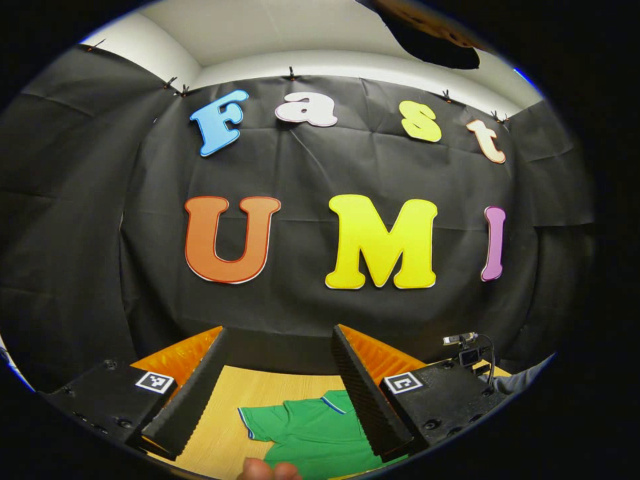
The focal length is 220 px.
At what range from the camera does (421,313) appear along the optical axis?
1.849 ft

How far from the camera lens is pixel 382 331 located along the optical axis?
54.7 cm

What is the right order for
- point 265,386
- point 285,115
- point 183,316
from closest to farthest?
point 265,386 < point 183,316 < point 285,115

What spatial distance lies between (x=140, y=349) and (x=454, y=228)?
3.844ft

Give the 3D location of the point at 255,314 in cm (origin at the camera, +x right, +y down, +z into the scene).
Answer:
(-17.1, 23.4, 53.4)

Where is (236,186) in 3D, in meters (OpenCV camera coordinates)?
(-0.246, -0.185, 0.585)

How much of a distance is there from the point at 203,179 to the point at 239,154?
0.484 ft

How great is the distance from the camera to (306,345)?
534 mm

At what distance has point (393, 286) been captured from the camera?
0.559 meters

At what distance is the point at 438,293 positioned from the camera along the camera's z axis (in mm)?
569

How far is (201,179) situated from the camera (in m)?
0.586

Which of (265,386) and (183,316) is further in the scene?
(183,316)

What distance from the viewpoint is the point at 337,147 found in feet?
1.991

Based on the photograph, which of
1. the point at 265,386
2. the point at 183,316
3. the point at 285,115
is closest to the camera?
the point at 265,386

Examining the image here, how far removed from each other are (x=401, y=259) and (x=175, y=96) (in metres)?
1.250

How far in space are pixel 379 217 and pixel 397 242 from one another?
9.5 centimetres

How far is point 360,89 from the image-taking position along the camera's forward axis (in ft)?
2.134

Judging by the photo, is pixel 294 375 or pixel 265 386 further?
pixel 294 375

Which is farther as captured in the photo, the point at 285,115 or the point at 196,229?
the point at 285,115

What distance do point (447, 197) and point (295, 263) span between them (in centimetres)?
53.6

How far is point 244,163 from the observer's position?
0.596 meters

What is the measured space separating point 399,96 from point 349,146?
1.403 feet

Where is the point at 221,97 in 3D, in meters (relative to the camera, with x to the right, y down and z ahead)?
(-0.379, -0.699, 0.637)
